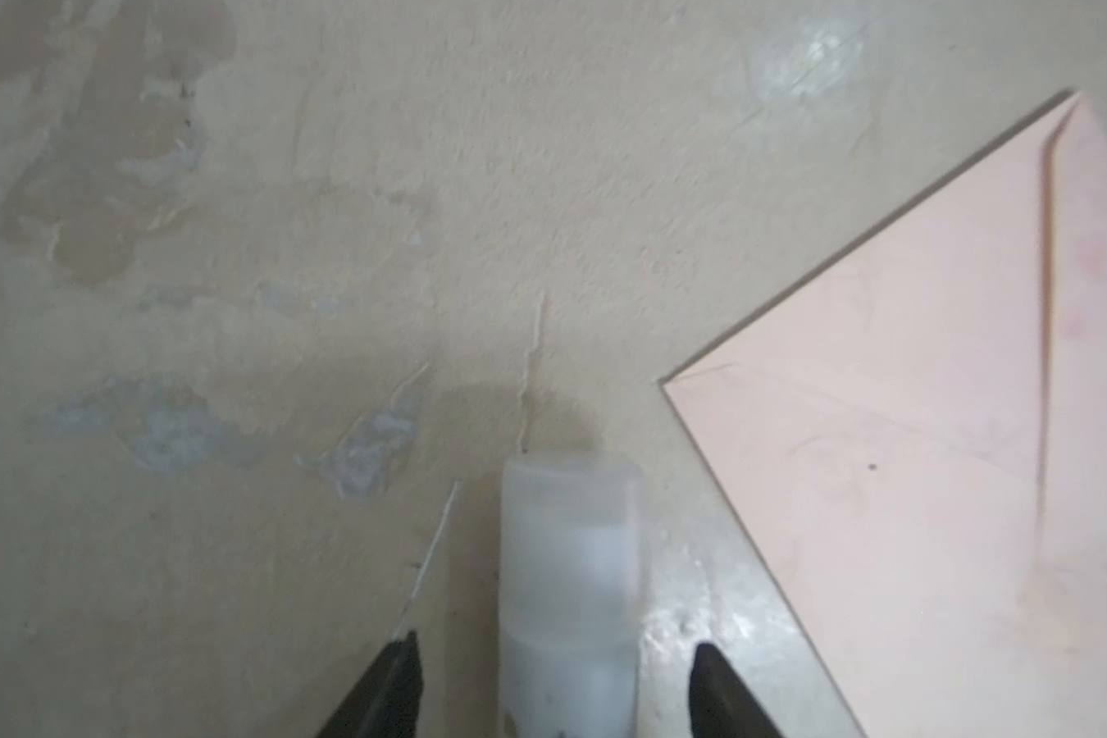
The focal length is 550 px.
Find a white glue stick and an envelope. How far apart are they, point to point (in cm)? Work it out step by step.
White glue stick: at (584, 667), depth ≈ 8.9 cm
Envelope: at (972, 431), depth ≈ 11.9 cm
Difference in the image plane ≈ 9.2 cm
Depth difference = 11.9 - 8.9 = 3.0 cm
Straight-line distance = sqrt(difference in the image plane^2 + depth difference^2) = sqrt(9.2^2 + 3.0^2) = 9.7 cm
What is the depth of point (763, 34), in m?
0.116
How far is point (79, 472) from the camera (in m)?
0.103
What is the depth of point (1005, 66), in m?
0.121
